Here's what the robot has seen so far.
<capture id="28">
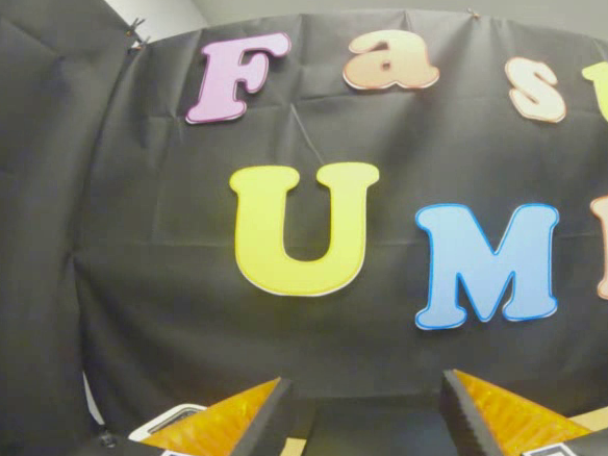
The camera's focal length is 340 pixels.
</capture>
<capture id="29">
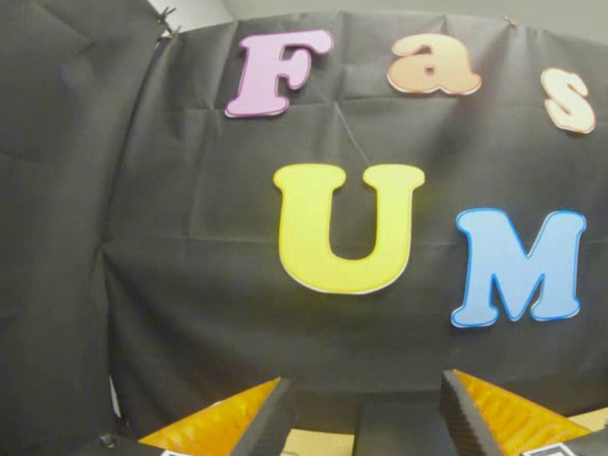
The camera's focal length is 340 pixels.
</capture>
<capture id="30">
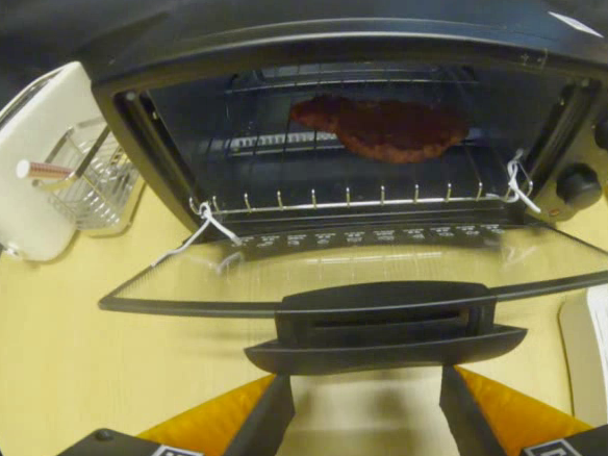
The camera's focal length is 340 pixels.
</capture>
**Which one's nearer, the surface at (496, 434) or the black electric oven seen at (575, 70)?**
surface at (496, 434)

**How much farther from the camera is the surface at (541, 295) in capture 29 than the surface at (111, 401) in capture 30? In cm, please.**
40.8

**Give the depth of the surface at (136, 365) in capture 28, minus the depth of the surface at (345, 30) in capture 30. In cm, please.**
64.1

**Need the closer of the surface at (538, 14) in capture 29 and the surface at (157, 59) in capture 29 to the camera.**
surface at (157, 59) in capture 29

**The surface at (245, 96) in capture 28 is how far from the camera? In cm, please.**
85.4

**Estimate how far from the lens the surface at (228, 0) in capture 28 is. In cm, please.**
184.5

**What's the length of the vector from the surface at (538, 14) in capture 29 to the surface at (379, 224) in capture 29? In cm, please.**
214.9

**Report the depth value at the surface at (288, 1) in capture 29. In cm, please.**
188.9

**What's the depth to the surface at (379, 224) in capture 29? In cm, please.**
72.0

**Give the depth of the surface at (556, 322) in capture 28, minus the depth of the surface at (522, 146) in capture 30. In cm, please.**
38.4

